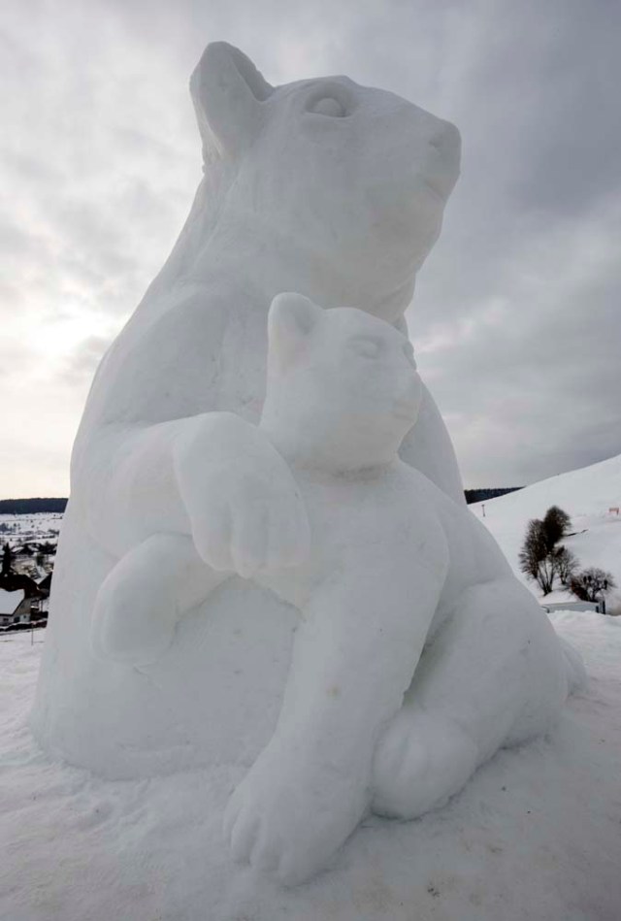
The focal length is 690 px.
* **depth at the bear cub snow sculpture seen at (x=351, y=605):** 2.63 m
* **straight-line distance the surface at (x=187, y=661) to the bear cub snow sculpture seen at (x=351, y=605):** 0.72 m
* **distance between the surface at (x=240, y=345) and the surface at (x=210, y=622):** 1.31 m
